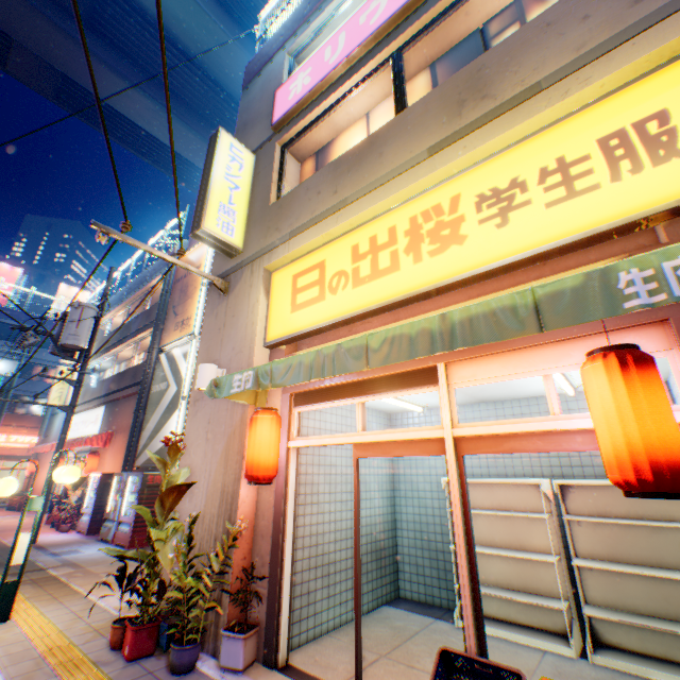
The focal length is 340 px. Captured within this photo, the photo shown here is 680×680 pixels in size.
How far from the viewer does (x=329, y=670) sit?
379cm

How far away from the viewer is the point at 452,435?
3320mm

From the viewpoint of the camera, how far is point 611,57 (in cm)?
309

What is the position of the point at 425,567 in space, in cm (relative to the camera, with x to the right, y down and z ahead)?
(151, 401, 599)

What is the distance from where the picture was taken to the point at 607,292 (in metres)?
1.97

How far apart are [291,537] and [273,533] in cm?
24

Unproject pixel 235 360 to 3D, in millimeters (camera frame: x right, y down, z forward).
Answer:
(-1736, 344, 5641)

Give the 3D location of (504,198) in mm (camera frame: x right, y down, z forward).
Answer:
(1692, -1462, 3504)

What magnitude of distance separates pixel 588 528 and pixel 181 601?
539cm

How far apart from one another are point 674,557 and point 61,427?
27.4m

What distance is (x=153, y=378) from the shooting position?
46.6 ft

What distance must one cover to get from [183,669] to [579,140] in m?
6.76

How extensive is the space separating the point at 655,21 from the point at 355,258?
3459 mm

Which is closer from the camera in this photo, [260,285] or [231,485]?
[231,485]

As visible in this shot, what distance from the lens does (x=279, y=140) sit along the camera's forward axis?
696 centimetres

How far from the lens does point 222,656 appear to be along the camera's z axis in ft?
12.5

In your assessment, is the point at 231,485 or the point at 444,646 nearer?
the point at 444,646

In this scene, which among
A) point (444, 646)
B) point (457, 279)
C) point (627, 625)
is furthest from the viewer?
point (627, 625)

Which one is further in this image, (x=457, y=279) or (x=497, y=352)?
(x=457, y=279)

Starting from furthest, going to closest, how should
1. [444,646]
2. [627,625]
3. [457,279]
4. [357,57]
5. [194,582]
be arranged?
1. [357,57]
2. [627,625]
3. [194,582]
4. [457,279]
5. [444,646]

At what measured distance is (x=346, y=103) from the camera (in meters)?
6.25

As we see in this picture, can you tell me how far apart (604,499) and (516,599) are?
180 centimetres

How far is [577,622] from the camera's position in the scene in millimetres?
4516
